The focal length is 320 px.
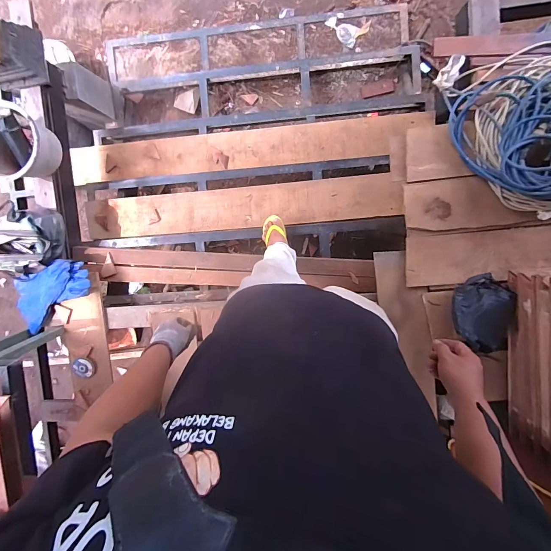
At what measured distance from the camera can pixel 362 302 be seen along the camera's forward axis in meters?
0.731

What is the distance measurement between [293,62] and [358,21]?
0.424 meters

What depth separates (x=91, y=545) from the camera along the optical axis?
165 mm

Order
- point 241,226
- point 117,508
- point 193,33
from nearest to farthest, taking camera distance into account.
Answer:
point 117,508
point 241,226
point 193,33

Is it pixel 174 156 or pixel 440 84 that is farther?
pixel 174 156

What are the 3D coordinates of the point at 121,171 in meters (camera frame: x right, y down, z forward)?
(-0.807, -0.550, 1.551)

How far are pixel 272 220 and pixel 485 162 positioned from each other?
770mm

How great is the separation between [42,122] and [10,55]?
0.755 feet

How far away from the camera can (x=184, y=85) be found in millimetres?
1671

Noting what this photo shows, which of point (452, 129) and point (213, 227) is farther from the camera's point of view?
point (213, 227)

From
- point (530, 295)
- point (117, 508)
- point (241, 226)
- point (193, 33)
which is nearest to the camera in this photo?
point (117, 508)

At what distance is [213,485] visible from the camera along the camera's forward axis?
18.6cm

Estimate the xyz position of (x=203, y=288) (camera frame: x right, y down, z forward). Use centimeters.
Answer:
(-33.3, 5.3, 143.3)

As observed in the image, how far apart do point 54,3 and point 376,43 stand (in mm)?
1869

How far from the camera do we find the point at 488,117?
1.047 meters

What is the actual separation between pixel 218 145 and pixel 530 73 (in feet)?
3.965

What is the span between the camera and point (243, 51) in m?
1.638

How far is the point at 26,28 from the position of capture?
101.7cm

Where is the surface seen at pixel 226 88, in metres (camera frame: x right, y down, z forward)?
(-0.282, -1.077, 1.699)

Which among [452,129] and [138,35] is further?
[138,35]

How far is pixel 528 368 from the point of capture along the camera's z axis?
1.115 m

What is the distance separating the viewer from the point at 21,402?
3.178 feet

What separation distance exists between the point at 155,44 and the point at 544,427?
7.890 ft
